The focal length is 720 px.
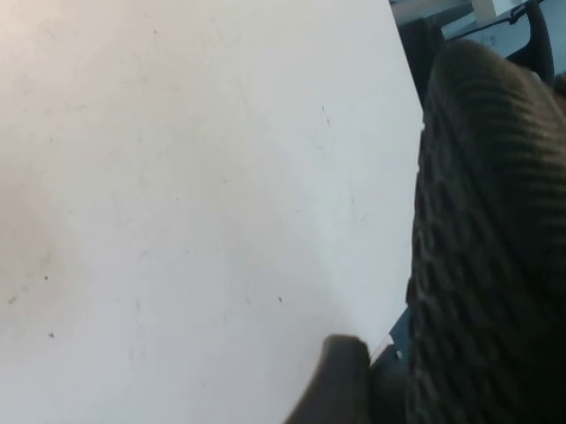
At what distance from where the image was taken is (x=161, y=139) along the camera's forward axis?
1.312 feet

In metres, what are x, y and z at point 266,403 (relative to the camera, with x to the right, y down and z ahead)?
(-0.010, 0.115, 0.428)

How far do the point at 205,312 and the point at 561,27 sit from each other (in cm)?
214.4

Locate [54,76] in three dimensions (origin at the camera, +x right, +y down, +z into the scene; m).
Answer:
(-0.107, -0.063, 0.348)

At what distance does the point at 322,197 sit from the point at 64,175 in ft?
0.757

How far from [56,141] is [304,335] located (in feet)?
0.697

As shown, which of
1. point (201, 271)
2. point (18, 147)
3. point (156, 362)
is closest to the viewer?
point (18, 147)

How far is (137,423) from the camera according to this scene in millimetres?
344

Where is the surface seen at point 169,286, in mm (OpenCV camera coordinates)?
(-60, 40, 381)

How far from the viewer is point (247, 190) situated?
45.5 cm

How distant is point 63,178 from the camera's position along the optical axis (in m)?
0.340

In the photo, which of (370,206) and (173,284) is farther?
(370,206)

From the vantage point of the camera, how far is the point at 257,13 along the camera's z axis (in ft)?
1.667

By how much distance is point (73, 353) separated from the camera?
12.73 inches

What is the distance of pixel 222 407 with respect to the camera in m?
0.395

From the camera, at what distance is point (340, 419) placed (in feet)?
0.212

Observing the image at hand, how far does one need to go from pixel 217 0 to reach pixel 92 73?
132 millimetres

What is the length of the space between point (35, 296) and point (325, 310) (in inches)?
9.19

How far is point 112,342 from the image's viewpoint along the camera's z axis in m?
0.342

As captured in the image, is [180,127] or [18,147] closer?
[18,147]

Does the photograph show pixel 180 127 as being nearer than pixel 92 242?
No

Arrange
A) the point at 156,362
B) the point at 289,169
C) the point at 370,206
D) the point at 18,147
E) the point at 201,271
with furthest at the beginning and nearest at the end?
the point at 370,206, the point at 289,169, the point at 201,271, the point at 156,362, the point at 18,147

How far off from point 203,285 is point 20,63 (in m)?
0.147
